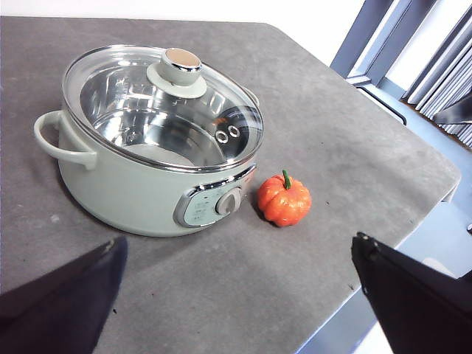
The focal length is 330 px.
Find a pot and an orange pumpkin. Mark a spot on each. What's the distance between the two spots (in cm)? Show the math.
Pot: pixel (161, 133), depth ≈ 52.5 cm
Orange pumpkin: pixel (284, 199), depth ≈ 49.4 cm
Gap in the image plane ≈ 21.5 cm
Depth gap = 52.5 - 49.4 = 3.1 cm
Total distance = √(gap in the image plane² + depth gap²) = √(21.5² + 3.1²) = 21.7 cm
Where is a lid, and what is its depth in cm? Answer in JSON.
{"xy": [130, 110], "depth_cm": 47.5}
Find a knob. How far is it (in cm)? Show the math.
Position in the image: (228, 203)
Edge pixels: (215, 209), (240, 196)
Apparent span = √((240 - 215)² + (209 - 196)²) = 28 px
Physical span ≈ 3.5 cm
Depth = focal length · physical span / apparent span = 330 · 3.5 / 28 = 41.2 cm
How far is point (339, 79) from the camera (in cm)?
104.1
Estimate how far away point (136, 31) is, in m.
0.806
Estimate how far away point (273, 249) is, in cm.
48.2
